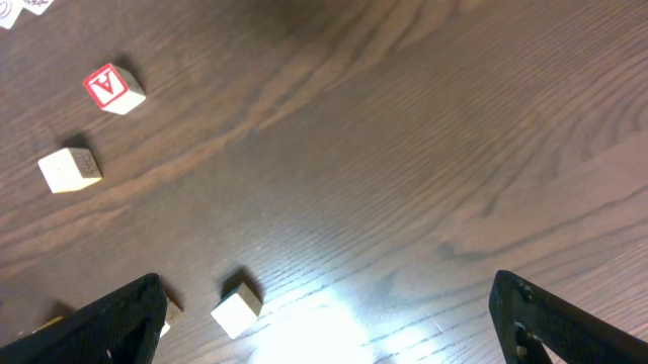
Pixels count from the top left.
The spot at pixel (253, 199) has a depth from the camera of 12.3 inches.
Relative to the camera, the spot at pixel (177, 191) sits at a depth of 12.3 inches.
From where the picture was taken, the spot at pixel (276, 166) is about 12.3 inches away.
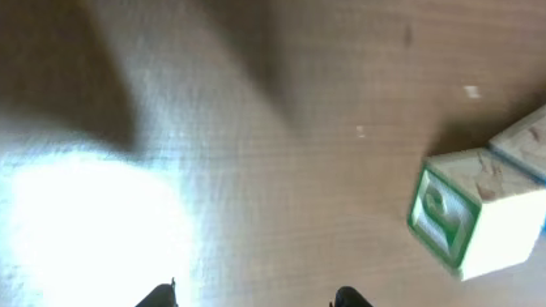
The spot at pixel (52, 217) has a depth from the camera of 4.3 inches.
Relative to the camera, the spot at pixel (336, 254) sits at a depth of 6.3 inches.
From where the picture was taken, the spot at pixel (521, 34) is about 5.7 inches away.
